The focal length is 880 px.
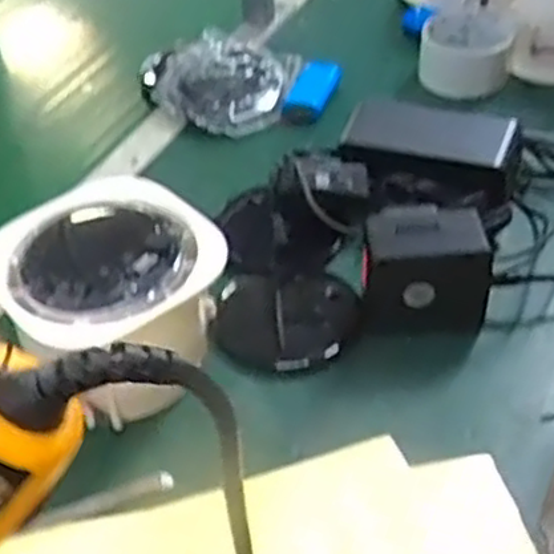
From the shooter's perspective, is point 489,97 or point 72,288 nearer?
point 72,288

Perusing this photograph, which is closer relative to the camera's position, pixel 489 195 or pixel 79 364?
pixel 79 364

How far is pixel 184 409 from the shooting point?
1.882 ft

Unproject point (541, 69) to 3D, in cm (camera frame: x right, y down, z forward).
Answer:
(23.7, -18.8, 83.6)

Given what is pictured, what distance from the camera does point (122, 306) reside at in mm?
513

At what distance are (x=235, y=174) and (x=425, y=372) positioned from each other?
0.27 m

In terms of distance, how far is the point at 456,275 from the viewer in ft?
1.93

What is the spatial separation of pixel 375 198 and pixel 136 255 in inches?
8.84

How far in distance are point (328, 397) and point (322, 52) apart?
1.349 feet

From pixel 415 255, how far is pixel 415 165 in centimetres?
12.6

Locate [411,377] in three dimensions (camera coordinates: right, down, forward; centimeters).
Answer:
(8.8, 6.7, 60.0)

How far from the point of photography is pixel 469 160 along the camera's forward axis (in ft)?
2.19

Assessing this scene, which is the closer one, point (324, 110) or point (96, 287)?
point (96, 287)

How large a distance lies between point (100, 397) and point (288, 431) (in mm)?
122

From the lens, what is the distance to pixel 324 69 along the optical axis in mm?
853

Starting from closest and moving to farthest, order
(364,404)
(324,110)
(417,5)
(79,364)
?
(79,364)
(364,404)
(324,110)
(417,5)

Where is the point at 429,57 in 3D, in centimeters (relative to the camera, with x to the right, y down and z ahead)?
(13.4, -19.6, 81.1)

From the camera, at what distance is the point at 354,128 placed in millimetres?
697

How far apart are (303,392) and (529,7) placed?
0.47 metres

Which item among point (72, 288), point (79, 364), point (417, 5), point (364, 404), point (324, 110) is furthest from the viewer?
point (417, 5)

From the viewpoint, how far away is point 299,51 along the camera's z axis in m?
0.87

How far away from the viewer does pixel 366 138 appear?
693 millimetres

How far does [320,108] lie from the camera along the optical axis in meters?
0.81
